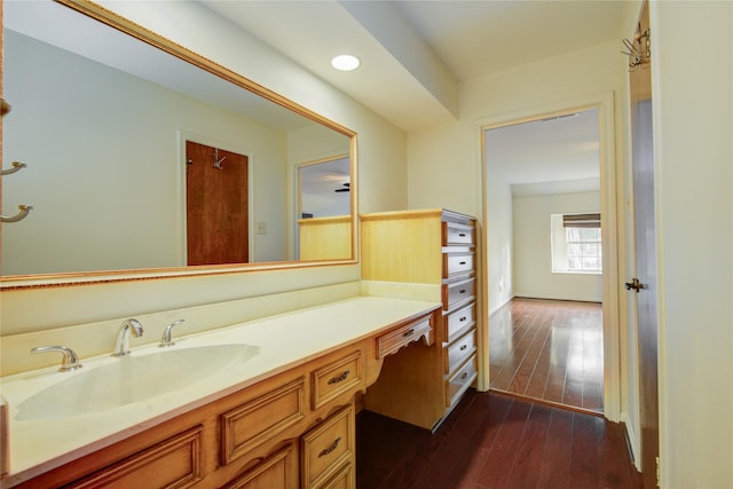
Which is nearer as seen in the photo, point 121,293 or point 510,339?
point 121,293

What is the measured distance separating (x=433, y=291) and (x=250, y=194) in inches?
47.9

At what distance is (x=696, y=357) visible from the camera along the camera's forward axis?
818 mm

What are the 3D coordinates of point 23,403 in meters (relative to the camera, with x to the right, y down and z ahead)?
(-0.79, 0.37, 0.75)

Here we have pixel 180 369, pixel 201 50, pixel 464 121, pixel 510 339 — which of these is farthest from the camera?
pixel 510 339

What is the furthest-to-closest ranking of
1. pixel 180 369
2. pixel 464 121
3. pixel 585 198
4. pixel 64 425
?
pixel 585 198
pixel 464 121
pixel 180 369
pixel 64 425

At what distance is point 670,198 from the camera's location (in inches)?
39.9

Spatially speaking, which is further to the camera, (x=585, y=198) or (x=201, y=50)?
(x=585, y=198)

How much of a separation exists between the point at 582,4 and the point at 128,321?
269cm

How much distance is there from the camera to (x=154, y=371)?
1.06 m

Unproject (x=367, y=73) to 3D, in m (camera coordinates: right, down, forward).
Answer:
(0.00, -1.03, 1.96)

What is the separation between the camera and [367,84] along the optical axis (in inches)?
82.0

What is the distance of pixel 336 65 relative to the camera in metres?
1.85

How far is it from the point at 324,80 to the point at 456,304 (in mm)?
1685

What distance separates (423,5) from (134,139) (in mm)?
1663

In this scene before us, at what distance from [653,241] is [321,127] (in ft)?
5.69

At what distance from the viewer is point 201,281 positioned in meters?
1.35

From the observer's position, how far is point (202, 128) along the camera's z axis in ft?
4.60

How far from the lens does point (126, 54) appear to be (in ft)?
3.77

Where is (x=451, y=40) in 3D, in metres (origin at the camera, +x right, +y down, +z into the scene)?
(0.57, -1.37, 2.19)

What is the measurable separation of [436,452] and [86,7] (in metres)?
2.47

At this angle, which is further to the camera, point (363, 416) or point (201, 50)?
point (363, 416)

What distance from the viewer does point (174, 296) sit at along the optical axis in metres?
1.26
